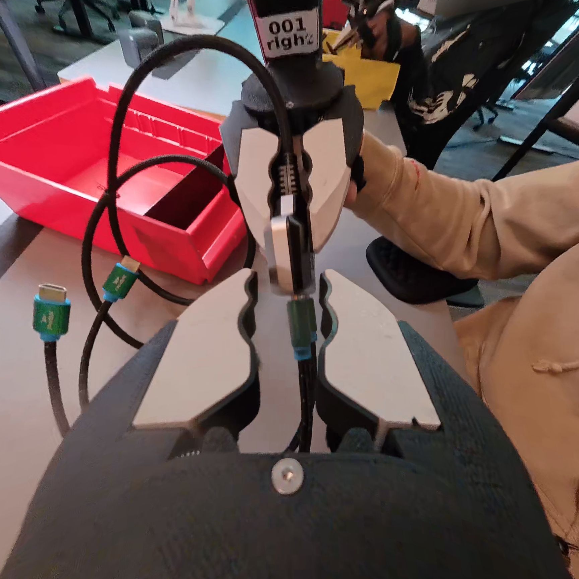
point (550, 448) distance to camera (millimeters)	260
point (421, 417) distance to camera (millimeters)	64
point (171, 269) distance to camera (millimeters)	327
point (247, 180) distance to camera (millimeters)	169
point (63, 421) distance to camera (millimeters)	226
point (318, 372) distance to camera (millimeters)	76
